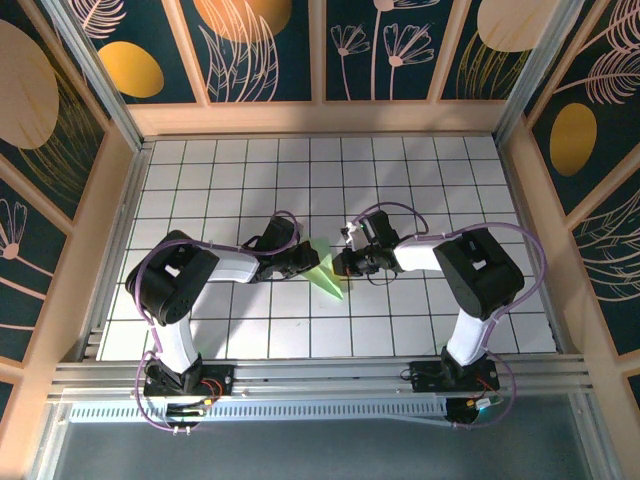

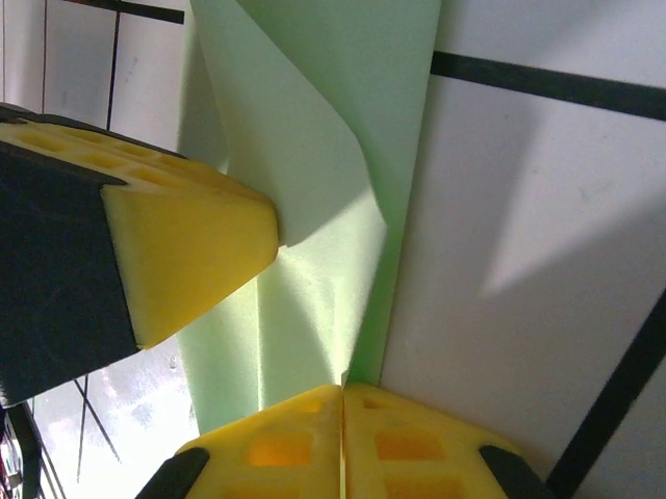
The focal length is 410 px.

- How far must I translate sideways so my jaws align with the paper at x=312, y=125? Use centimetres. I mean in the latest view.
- left 0.7 cm
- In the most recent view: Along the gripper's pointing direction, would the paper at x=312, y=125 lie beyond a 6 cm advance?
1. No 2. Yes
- 1
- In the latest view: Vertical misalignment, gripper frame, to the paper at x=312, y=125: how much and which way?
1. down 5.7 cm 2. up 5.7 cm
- 2
